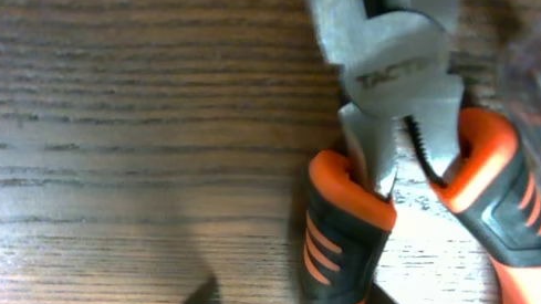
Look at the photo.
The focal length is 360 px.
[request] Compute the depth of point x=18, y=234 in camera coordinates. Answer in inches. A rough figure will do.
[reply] 4 in
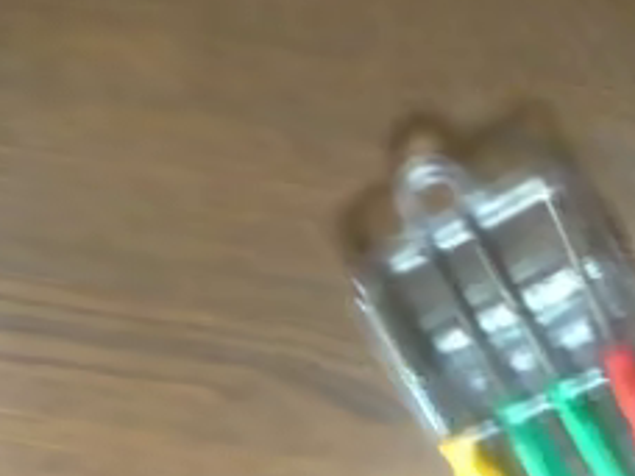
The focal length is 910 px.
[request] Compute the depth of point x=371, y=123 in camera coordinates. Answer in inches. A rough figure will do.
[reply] 10 in
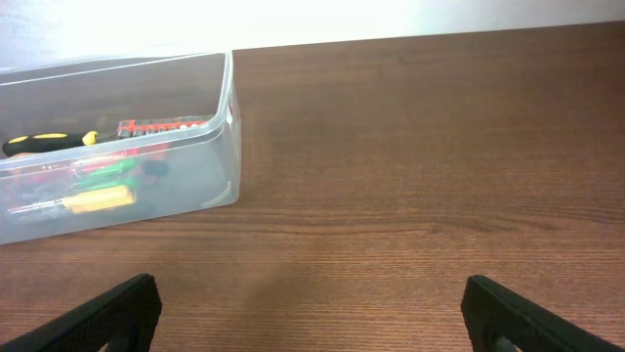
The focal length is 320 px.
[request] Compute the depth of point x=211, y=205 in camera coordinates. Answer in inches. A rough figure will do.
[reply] 12 in
